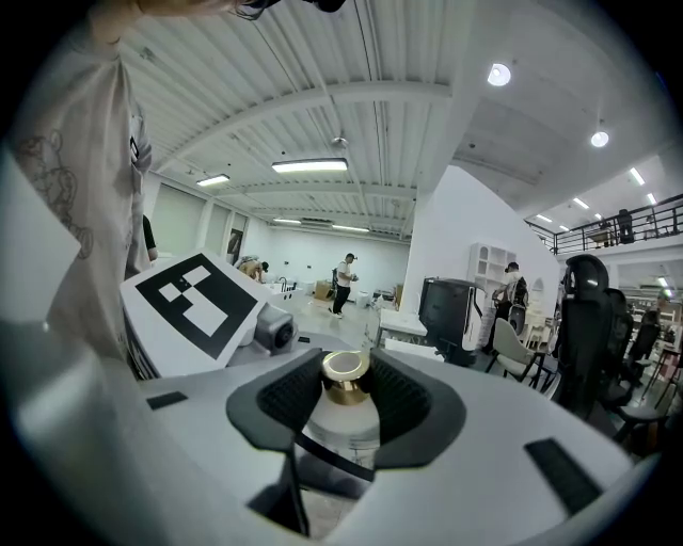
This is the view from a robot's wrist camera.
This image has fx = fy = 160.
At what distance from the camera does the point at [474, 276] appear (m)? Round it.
Approximately 2.49 m.

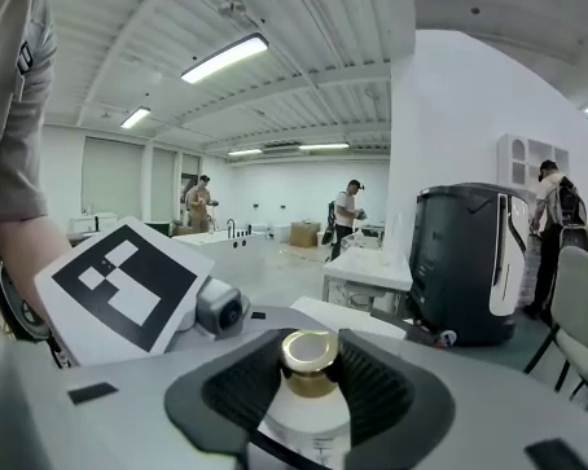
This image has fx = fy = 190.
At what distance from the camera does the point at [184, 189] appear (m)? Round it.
Approximately 5.42 m.

